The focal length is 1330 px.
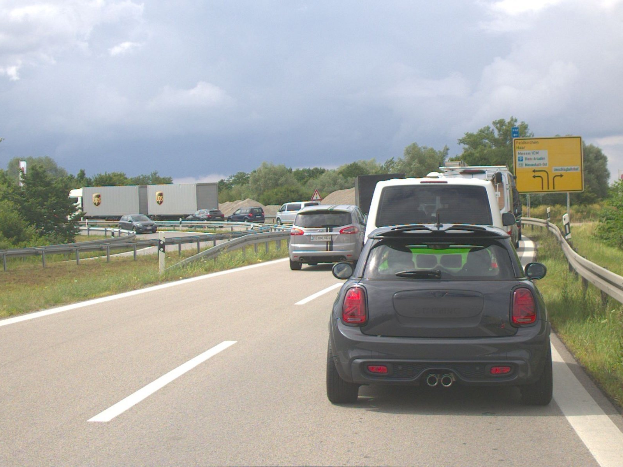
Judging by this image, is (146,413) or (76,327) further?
(76,327)

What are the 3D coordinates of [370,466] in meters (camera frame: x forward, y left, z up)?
(8.02, -0.35, -1.39)

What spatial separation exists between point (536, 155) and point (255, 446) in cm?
7148

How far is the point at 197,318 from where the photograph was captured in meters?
19.0

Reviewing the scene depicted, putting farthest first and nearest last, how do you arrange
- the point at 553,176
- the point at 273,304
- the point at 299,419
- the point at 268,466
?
the point at 553,176 > the point at 273,304 > the point at 299,419 > the point at 268,466

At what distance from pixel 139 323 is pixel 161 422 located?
28.5 ft

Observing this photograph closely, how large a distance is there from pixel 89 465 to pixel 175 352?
21.3ft

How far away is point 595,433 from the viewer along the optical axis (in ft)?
30.3

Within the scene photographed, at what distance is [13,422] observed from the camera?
9.73 metres

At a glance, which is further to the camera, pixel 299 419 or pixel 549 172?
pixel 549 172

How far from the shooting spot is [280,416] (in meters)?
9.95

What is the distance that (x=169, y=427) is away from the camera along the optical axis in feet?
31.1

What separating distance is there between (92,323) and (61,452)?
9856mm

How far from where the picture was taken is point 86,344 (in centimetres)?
1554

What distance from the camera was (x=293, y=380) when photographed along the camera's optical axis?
12.0 m

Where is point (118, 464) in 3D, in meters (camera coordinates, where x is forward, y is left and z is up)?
(8.11, 1.17, -1.39)

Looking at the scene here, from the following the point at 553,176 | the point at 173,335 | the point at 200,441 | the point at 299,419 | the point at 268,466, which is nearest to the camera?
the point at 268,466

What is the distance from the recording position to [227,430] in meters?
9.39

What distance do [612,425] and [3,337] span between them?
885cm

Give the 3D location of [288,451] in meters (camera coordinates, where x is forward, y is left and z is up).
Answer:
(8.55, 0.15, -1.39)

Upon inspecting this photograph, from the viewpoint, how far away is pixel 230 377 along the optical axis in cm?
1232

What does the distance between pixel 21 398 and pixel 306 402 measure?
7.81 feet

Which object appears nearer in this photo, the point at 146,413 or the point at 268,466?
the point at 268,466
